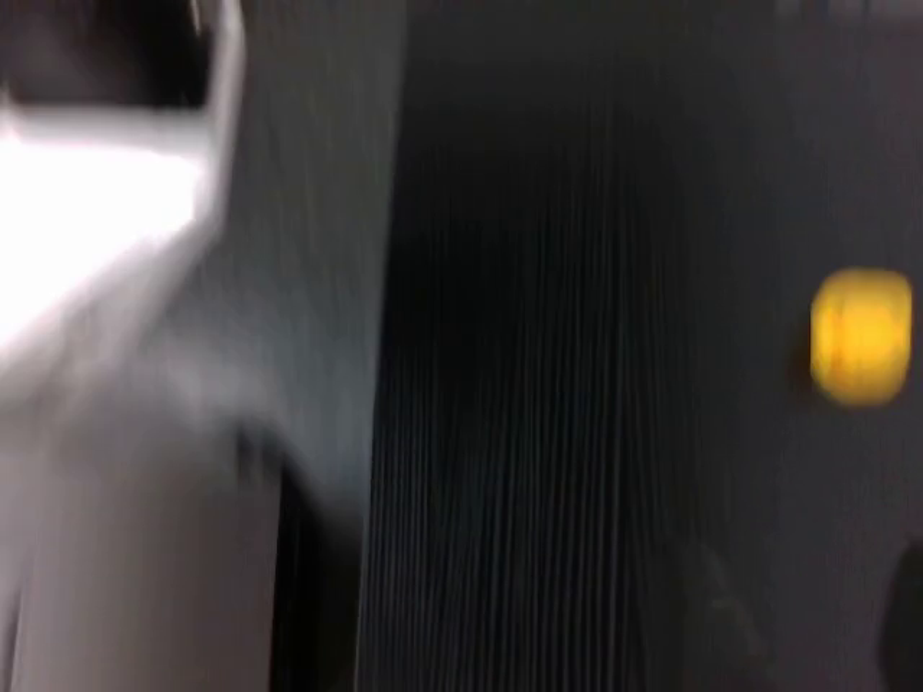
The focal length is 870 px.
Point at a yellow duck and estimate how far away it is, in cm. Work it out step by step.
Pixel: (861, 336)
Endpoints: (860, 268), (860, 404)
Span in pixels = 404 - 268 = 136 px
Physical span ≈ 7.7 cm
Depth = focal length * physical span / span in pixels = 870 * 7.7 / 136 = 49.3 cm
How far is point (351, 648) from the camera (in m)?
0.423
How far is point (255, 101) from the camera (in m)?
0.506
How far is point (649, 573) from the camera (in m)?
0.435
